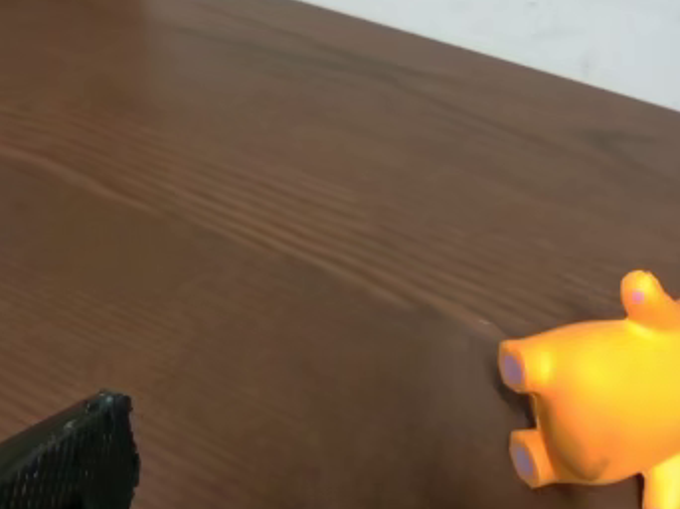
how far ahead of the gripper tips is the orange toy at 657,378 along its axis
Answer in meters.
About 0.121 m
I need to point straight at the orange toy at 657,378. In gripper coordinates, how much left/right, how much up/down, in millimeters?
85 mm to the right, then 97 mm down
